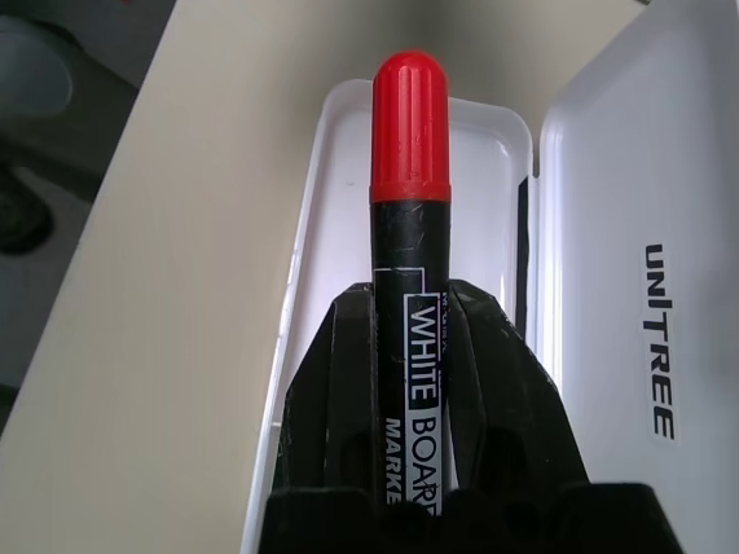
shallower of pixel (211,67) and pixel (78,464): pixel (78,464)
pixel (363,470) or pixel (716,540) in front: pixel (363,470)
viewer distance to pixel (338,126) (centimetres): 21.3
